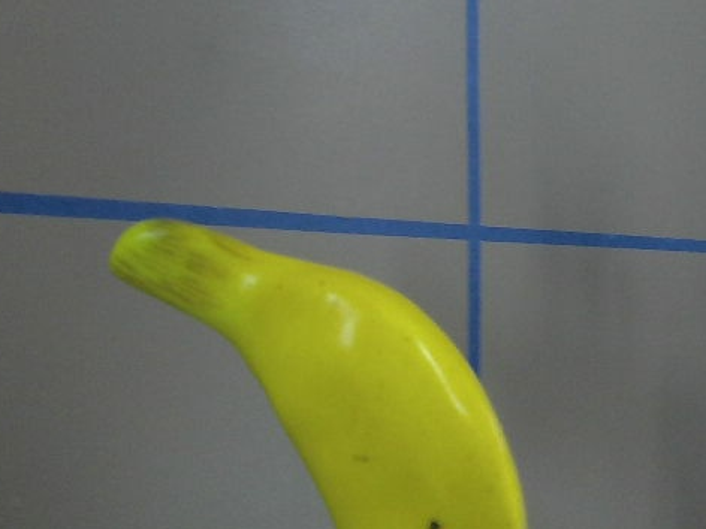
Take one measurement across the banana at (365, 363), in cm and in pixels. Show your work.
True size ≈ 3.6 cm
Endpoints: (285, 428), (427, 315)
Size in the image = √((427 − 285)² + (428 − 315)²) = 181 px
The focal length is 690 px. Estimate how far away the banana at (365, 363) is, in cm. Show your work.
Depth = focal length × true size ÷ size in the image = 690 × 3.6 ÷ 181 = 13.7 cm
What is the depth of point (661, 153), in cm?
54.9
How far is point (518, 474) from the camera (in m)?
0.465
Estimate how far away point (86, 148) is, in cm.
34.4
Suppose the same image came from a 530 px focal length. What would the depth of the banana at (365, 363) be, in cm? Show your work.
Depth = focal length × true size ÷ size in the image = 530 × 3.6 ÷ 181 = 10.5 cm
